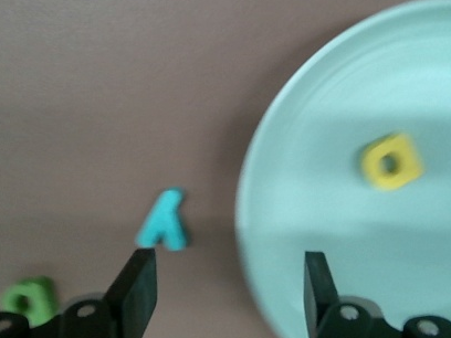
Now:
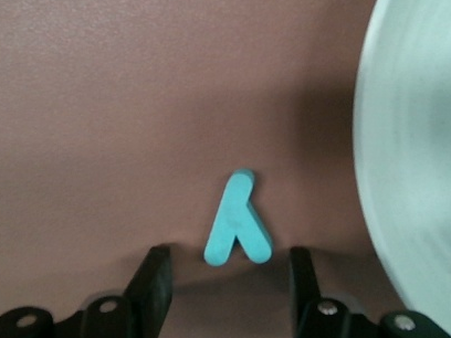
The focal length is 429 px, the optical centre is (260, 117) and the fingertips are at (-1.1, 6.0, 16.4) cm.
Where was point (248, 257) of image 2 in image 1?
[166, 246]
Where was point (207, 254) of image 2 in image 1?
[138, 239]
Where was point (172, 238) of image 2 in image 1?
[114, 223]
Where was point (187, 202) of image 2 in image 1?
[131, 202]
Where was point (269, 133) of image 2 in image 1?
[196, 167]
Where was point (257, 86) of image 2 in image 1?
[194, 127]
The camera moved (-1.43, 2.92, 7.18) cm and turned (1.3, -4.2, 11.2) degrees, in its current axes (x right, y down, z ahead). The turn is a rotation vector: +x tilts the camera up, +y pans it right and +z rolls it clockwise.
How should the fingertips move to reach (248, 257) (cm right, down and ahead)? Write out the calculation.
In image 1: (166, 246)
Lens distortion: small
Without the rotation = (166, 246) rotated by (-1.3, 4.2, -11.2) degrees = (225, 268)
Shift in x = 225 - 248 = -23 px
Pixels from centre = 225 - 260 = -35 px
Depth = (focal length × move right - pixels from centre × move ahead) / shift = (429 × (-1.43) - (-35) × 7.18) / (-23) = (-613.47 - (-251.3)) / (-23) = -362.17 / (-23) = 15.7 cm
Right of the camera = (x - centre x) × depth / focal length = (248 - 260) × 15.7 / 429 = -0.4 cm
Down from the camera = (y - centre y) × depth / focal length = (257 - 117) × 15.7 / 429 = 5.1 cm
From the fingertips = (right, down, depth) - fingertips = (-0.4, 5.1, 15.7) - (-1.1, 6.0, 16.4) = (0.7, -0.9, -0.7) cm
Would closing now pinch that exact spot? yes
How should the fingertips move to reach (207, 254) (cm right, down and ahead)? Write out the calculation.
In image 1: (138, 239)
Lens distortion: small
Without the rotation = (138, 239) rotated by (-1.3, 4.2, -11.2) degrees = (197, 266)
Shift in y = 266 - 254 = 12 px
Pixels from centre = 266 - 117 = 149 px
Depth = (focal length × move down - pixels from centre × move ahead) / shift = (429 × 2.92 - 149 × 7.18) / 12 = (1252.68 - 1069.82) / 12 = 182.86 / 12 = 15.2 cm
Right of the camera = (x - centre x) × depth / focal length = (207 - 260) × 15.2 / 429 = -1.9 cm
Down from the camera = (y - centre y) × depth / focal length = (254 - 117) × 15.2 / 429 = 4.9 cm
From the fingertips = (right, down, depth) - fingertips = (-1.9, 4.9, 15.2) - (-1.1, 6.0, 16.4) = (-0.8, -1.1, -1.2) cm
Would closing now pinch that exact spot? maybe
